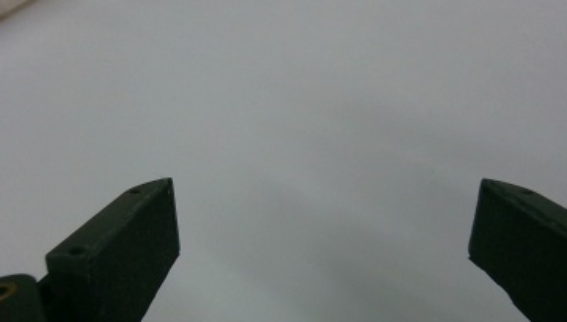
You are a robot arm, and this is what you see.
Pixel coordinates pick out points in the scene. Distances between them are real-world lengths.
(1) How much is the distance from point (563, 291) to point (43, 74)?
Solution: 29.8 cm.
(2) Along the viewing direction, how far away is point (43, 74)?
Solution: 24.4 cm.
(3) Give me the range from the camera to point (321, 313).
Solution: 13.7 cm.
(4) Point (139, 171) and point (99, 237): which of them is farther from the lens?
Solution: Point (139, 171).
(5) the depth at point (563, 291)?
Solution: 6.5 cm.
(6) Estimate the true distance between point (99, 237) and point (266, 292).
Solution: 9.2 cm.
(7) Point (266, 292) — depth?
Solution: 14.3 cm.
